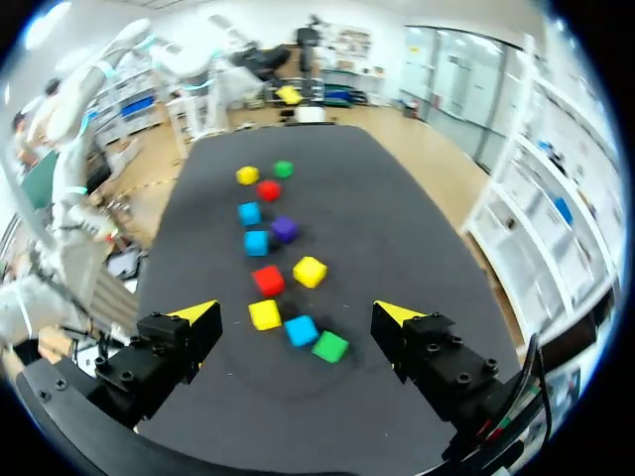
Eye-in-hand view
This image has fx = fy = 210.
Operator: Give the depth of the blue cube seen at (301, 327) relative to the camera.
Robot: 24.5 cm
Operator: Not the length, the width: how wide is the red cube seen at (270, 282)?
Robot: 3.6 cm
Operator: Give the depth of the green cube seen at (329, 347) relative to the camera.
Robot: 22.8 cm
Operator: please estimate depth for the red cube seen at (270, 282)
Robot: 28.8 cm
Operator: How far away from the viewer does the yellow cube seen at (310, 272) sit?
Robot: 30.1 cm
